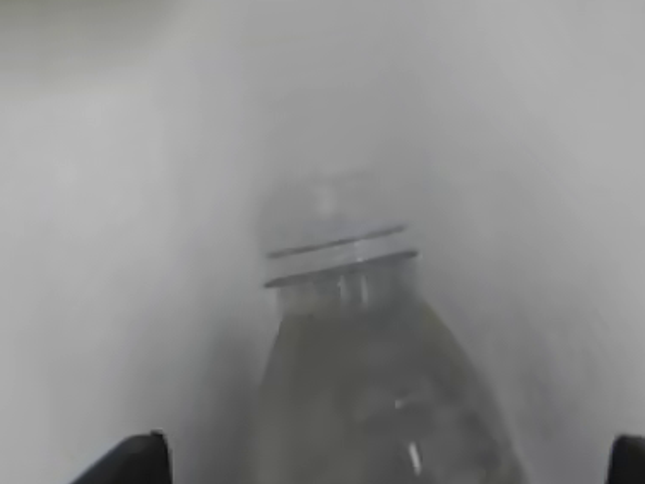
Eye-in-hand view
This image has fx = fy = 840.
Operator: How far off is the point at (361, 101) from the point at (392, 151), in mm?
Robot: Somewhere around 14 mm.
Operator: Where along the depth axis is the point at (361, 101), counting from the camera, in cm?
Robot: It's roughly 20.4 cm from the lens.
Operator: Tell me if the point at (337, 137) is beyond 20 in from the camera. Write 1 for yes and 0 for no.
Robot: 0
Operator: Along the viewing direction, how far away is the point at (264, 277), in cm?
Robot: About 20.1 cm.
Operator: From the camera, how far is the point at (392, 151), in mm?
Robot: 204 mm, roughly.
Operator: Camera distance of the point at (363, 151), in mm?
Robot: About 204 mm from the camera.
